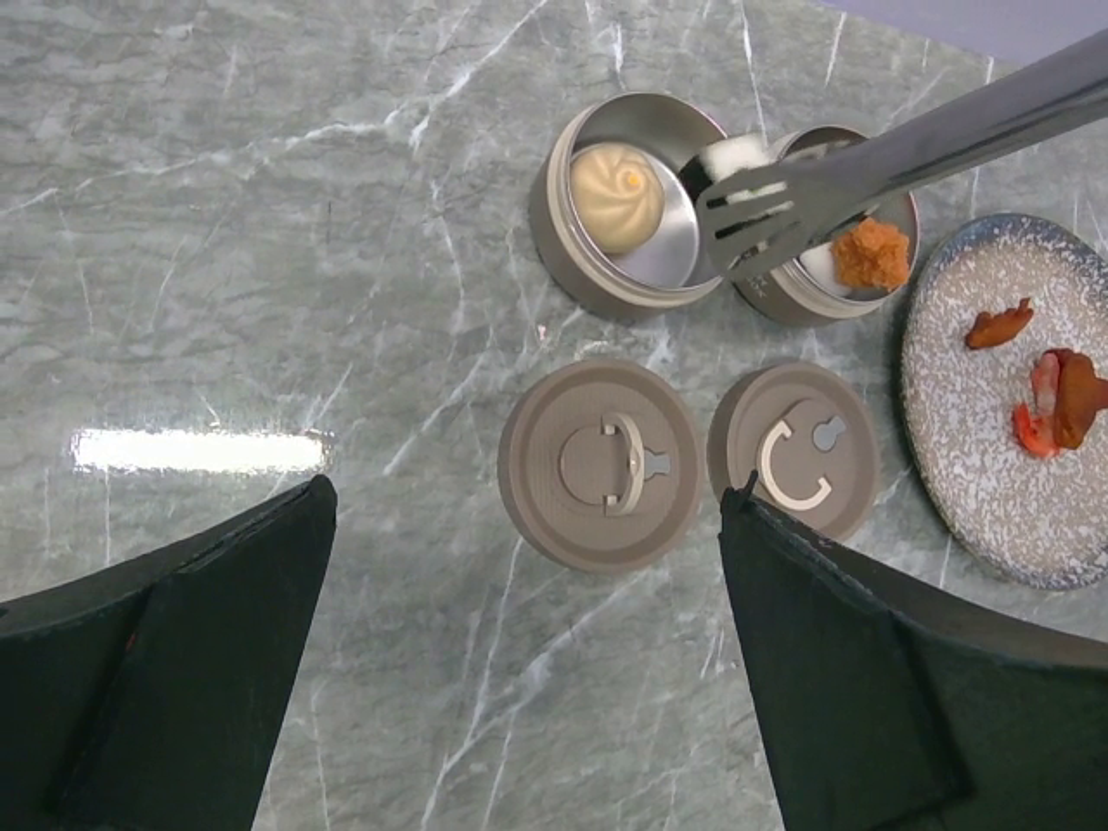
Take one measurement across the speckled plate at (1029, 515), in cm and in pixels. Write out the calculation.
True span: about 25.9 cm
Opposite edges: (1004, 215), (1004, 573)
Span in pixels = 573 - 215 = 358 px
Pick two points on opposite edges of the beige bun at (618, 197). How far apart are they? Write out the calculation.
True span: about 5.6 cm
Opposite edges: (601, 144), (635, 246)
Span in pixels = sqrt((635 - 601)^2 + (246 - 144)^2) = 108 px
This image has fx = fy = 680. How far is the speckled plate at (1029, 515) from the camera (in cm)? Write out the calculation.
Depth = focal length * true span / span in pixels = 680 * 25.9 / 358 = 49.2 cm
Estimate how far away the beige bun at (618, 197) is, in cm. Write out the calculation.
Depth = focal length * true span / span in pixels = 680 * 5.6 / 108 = 35.3 cm
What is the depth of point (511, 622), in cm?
35.4
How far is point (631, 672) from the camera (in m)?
0.373
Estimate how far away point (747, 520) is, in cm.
13.0
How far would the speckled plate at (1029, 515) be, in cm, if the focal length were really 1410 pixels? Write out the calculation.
Depth = focal length * true span / span in pixels = 1410 * 25.9 / 358 = 102.0 cm
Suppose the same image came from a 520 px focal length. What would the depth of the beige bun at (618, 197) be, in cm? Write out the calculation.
Depth = focal length * true span / span in pixels = 520 * 5.6 / 108 = 27.0 cm
